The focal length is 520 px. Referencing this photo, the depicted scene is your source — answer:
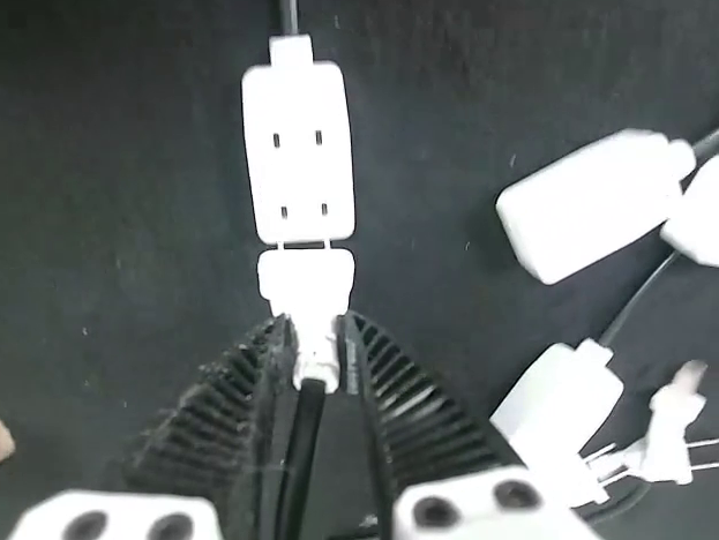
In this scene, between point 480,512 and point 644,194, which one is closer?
point 480,512

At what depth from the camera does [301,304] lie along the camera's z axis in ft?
0.45

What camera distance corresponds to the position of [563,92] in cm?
16.3

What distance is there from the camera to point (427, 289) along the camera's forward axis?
190 mm

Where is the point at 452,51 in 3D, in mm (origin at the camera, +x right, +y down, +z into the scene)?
(28, -65, 155)

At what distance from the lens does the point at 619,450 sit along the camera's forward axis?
0.23 metres

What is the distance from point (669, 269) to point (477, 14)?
0.12m

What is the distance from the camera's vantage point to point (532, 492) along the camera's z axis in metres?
0.08

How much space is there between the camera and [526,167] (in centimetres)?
17.2

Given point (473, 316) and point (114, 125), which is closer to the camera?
point (114, 125)

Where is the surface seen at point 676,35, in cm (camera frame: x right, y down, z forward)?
(9.5, -7.0, 15.7)

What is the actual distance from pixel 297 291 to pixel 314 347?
16 millimetres

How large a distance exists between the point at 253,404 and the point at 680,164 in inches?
5.68

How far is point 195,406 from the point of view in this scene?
95 millimetres

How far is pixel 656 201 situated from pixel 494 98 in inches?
2.29

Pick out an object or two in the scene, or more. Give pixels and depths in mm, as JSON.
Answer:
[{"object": "pronged plug", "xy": [664, 440], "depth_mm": 218}, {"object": "small white two-prong plug", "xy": [307, 282], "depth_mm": 138}, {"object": "outlet socket", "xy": [298, 143], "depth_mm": 146}, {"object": "blocky white plug", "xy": [584, 204], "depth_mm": 159}]

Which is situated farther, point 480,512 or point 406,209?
point 406,209

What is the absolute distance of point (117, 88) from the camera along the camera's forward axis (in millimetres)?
152
